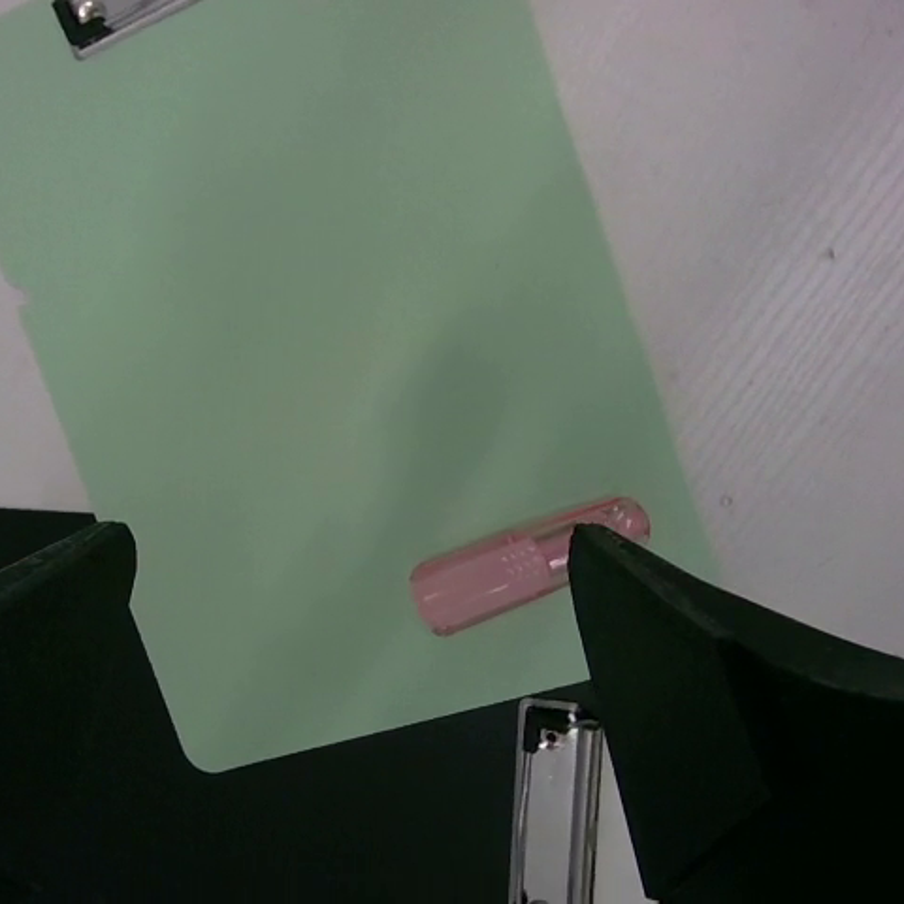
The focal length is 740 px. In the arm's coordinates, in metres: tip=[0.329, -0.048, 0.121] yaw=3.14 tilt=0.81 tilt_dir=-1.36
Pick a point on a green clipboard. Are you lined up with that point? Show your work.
Green clipboard: pixel (317, 321)
Spot straight below the gripper: (439, 473)
Gap right in the image ≈ -0.045 m
Gap up in the image ≈ 0.056 m
Image right, in the arm's axes = (cos(yaw), sin(yaw)) = (cos(3.14), sin(3.14)) = (-1.000, 0.002)
Image up, in the arm's axes = (-sin(yaw), cos(yaw)) = (-0.002, -1.000)
Move = gap right * image right + gap up * image up = -0.045 * (-1.000, 0.002) + 0.056 * (-0.002, -1.000) = (0.045, -0.056) m
Goal = tip + move = (0.329, -0.048) + (0.045, -0.056) = (0.374, -0.104) m
Distance to move = sqrt(0.045^2 + (-0.056)^2) = 0.072 m
Lined up (within 0.02 m)? 0.072 >= 0.02, so no
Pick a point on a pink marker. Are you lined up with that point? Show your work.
Pink marker: pixel (524, 562)
Spot straight below the gripper: (439, 473)
Gap right in the image ≈ 0.031 m
Gap up in the image ≈ -0.029 m
Image right, in the arm's axes = (cos(yaw), sin(yaw)) = (cos(3.14), sin(3.14)) = (-1.000, 0.002)
Image up, in the arm's axes = (-sin(yaw), cos(yaw)) = (-0.002, -1.000)
Move = gap right * image right + gap up * image up = 0.031 * (-1.000, 0.002) + (-0.029) * (-0.002, -1.000) = (-0.031, 0.029) m
Goal = tip + move = (0.329, -0.048) + (-0.031, 0.029) = (0.298, -0.019) m
Distance to move = sqrt((-0.031)^2 + 0.029^2) = 0.042 m
Lined up (within 0.02 m)? 0.042 >= 0.02, so no
